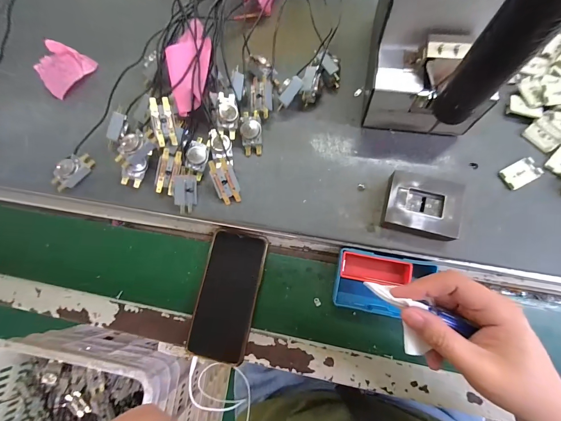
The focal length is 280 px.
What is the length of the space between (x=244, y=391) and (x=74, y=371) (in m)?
0.335

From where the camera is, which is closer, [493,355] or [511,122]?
[493,355]

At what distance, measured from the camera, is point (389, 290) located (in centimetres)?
22.0

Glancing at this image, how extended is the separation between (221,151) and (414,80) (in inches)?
9.48

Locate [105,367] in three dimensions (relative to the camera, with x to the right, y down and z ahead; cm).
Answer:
(-31.4, 28.2, 49.8)

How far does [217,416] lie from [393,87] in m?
0.997

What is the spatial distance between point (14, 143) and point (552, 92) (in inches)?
29.28

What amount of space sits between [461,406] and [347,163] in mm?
312

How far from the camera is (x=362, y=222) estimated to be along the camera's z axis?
1.134 feet

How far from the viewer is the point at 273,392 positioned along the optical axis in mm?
436

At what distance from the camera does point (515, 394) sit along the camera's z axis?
186 millimetres

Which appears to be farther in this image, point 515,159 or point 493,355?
point 515,159

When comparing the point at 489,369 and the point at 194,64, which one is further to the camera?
the point at 194,64

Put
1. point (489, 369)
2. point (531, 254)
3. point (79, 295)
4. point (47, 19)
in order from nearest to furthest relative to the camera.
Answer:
point (489, 369) → point (531, 254) → point (79, 295) → point (47, 19)

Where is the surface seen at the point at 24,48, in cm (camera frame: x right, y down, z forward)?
(-42.8, -27.1, 46.5)

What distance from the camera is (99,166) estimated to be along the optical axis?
1.304ft

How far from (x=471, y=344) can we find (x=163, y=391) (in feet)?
1.773

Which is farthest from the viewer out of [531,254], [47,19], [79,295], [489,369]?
[47,19]

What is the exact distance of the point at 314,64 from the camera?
374 mm

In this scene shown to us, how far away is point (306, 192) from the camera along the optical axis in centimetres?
36.9

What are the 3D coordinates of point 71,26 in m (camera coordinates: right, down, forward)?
(-0.399, -0.352, 0.530)

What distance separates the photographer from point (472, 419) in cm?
42.0

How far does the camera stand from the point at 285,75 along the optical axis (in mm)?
398
